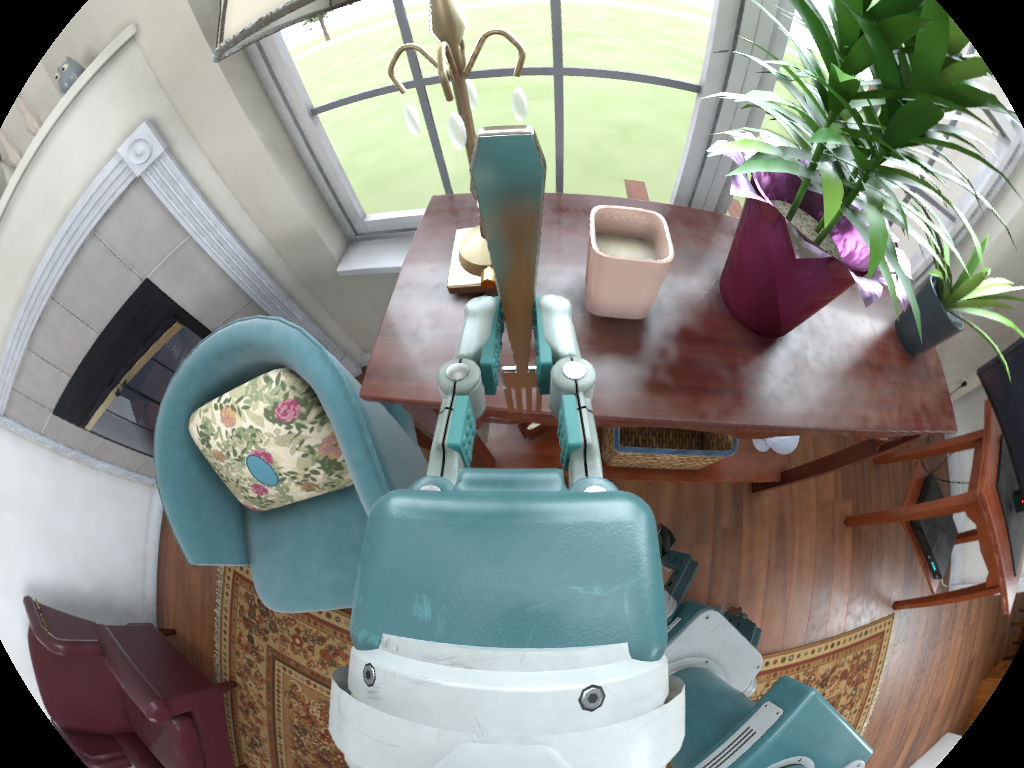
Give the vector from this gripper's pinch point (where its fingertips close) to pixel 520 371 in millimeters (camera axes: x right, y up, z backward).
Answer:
(2, -12, -48)

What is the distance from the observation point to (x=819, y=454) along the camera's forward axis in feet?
3.29

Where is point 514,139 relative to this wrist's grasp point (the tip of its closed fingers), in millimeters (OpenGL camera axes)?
(-2, 34, 58)

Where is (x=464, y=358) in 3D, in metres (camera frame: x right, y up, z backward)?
(-0.014, 0.008, -0.101)

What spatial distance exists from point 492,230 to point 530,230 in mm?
10

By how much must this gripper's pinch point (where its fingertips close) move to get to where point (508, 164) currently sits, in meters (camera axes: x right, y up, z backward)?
(-0.003, 0.032, 0.051)

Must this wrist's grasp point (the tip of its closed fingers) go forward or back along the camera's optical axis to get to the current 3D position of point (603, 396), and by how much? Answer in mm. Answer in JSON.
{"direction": "forward", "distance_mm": 232}

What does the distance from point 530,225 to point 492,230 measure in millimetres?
10

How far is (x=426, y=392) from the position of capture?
1.216 feet

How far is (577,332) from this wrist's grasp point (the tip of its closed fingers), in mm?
277

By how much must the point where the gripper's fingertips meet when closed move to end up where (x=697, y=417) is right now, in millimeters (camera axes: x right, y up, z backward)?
(196, -54, -212)

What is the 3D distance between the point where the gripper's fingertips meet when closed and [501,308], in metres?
0.01

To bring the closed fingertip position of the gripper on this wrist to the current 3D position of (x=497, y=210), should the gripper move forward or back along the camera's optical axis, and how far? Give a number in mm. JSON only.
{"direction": "back", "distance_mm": 39}

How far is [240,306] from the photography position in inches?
30.85

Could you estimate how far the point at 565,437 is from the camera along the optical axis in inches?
3.36

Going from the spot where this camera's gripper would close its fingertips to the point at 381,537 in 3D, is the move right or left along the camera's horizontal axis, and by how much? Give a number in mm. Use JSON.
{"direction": "left", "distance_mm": 26}

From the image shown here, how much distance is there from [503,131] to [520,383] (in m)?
0.13

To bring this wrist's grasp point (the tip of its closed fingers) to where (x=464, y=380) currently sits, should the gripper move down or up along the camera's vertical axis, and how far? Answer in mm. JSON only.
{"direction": "down", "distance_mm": 17}

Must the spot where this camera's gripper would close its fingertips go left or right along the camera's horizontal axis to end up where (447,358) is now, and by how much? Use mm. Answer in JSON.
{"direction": "left", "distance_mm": 75}

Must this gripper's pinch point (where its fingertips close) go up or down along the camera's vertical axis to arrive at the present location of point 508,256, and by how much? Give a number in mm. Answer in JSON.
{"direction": "up", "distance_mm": 19}
